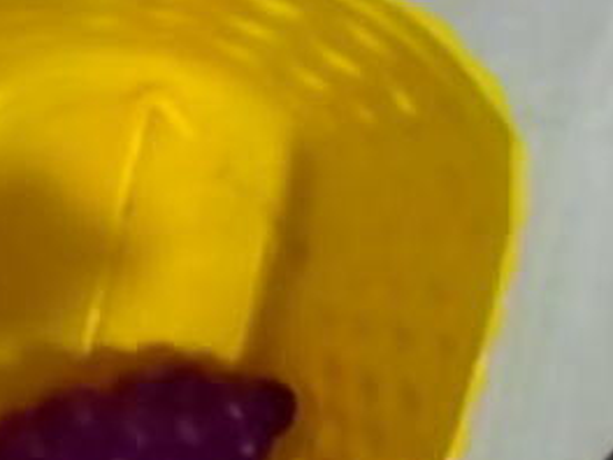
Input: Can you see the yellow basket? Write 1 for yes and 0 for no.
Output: 1
